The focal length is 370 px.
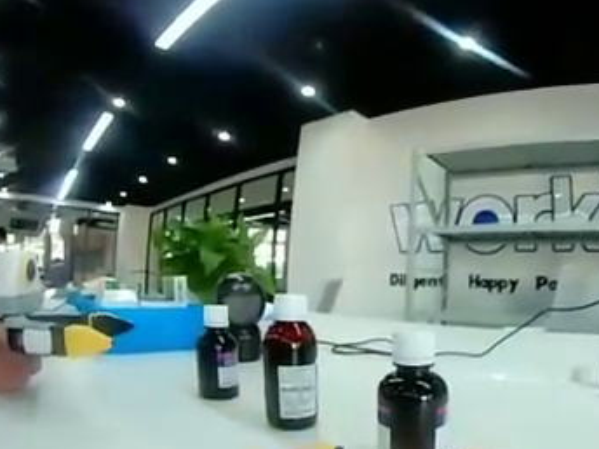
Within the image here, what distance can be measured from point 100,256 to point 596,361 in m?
7.348

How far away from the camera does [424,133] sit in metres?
3.134

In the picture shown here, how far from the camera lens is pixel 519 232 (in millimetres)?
2039

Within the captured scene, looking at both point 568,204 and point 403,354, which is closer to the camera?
point 403,354

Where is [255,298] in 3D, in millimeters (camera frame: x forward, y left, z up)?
(589, 75, -116)

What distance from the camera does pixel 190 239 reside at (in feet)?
3.134

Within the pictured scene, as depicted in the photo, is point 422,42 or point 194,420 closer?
point 194,420

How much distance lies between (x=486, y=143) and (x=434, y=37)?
1.032 metres

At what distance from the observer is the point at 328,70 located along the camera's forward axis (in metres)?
3.253

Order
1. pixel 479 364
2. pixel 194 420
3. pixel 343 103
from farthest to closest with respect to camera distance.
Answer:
pixel 343 103, pixel 479 364, pixel 194 420

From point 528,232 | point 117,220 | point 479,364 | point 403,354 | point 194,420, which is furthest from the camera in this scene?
point 117,220

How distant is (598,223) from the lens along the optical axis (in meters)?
1.579

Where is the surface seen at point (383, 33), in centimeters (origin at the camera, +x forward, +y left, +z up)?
(263.0, -55.7, 154.2)

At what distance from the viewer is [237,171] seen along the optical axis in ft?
18.852

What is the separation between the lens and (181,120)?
4.467 metres

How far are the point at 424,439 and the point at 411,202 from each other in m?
2.336

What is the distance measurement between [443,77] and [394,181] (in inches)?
42.46

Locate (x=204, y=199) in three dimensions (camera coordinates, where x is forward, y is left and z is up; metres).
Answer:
(6.396, 1.698, 0.469)

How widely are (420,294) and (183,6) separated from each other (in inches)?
113.50

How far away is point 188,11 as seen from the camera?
2.172m

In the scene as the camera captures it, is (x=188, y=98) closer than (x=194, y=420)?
No

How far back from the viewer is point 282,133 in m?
4.532

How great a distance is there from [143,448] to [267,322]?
0.460m
